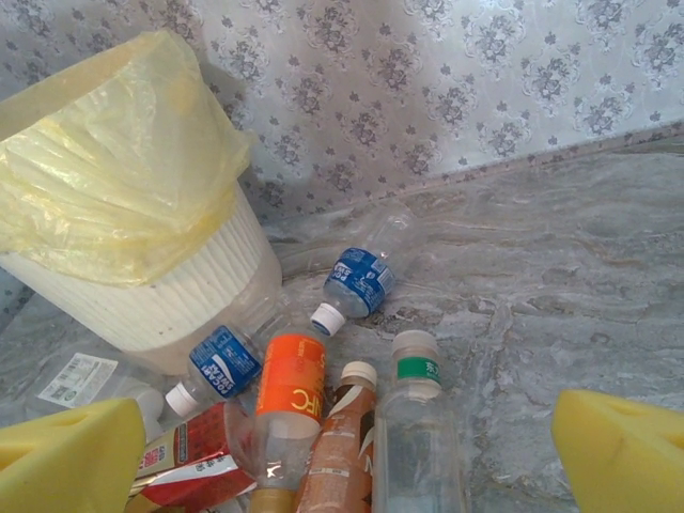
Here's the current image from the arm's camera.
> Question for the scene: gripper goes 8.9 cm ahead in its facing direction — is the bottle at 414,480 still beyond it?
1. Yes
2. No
1.
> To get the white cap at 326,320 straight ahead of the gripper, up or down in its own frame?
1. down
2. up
1.
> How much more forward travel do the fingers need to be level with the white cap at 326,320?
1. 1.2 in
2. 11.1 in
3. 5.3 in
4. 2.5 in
2.
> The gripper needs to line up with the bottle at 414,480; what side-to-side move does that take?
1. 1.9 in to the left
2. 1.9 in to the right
2.
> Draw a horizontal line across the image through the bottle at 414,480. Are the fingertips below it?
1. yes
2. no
2.
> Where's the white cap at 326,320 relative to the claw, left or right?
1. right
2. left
2.
